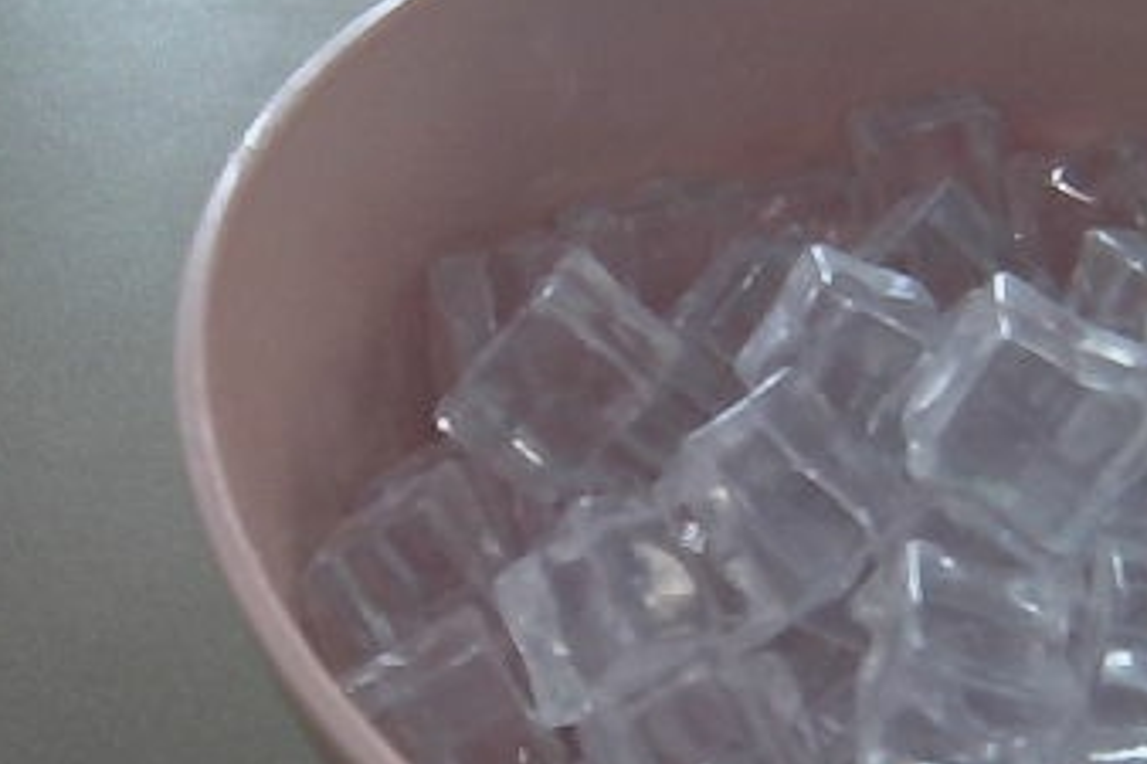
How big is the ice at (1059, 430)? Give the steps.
True size: about 3.0 cm
Edge pixels: (926, 355), (1139, 475)
Size in the image = sqrt((1139 - 926)^2 + (475 - 355)^2) = 244 px
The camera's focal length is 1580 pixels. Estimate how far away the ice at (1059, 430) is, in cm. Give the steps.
Depth = focal length * true size / size in the image = 1580 * 3.0 / 244 = 19.4 cm
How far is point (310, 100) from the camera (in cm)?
19.1
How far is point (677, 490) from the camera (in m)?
0.187
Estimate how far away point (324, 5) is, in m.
0.398
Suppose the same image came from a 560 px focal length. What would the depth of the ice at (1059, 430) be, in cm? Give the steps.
Depth = focal length * true size / size in the image = 560 * 3.0 / 244 = 6.9 cm
